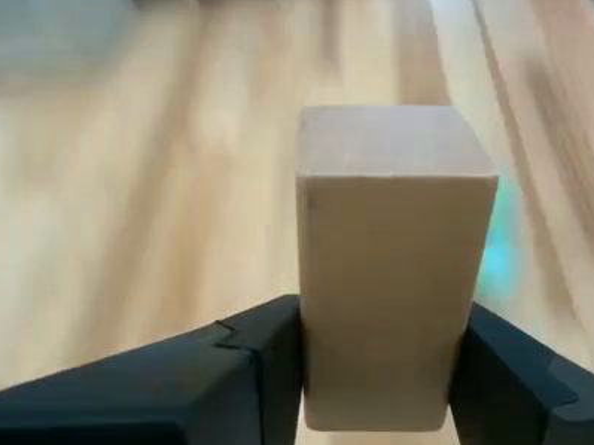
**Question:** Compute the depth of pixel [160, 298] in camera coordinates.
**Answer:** 31.6 centimeters

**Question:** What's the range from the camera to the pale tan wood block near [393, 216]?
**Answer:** 7.4 centimeters

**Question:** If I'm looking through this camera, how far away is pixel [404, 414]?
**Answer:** 9.5 centimeters

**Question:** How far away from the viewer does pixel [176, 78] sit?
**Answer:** 48.1 centimeters

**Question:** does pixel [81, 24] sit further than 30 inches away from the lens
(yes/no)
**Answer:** no

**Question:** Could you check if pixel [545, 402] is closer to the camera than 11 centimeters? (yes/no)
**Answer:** yes

